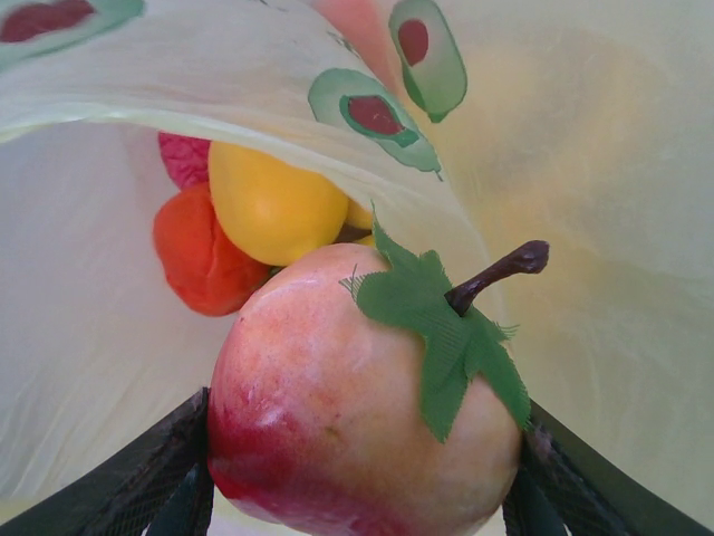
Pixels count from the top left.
[INFO] depth of the orange-red fruit at 201,257 (cm): 22.5
[INFO] distance from camera to the yellow fruit at 273,201 (cm): 17.8
[INFO] Euclidean the orange-red fruit at 201,257–the yellow fruit at 273,201 (cm): 6.9
[INFO] the spot at 632,30 depth value (cm): 22.1
[INFO] distant one of the spot at 175,508, the spot at 634,164: spot at 634,164
[INFO] direct distance the red-pink apple at 335,413–the spot at 434,417 (cm): 1.5
[INFO] d(the spot at 529,332, the spot at 632,30) (cm): 16.2
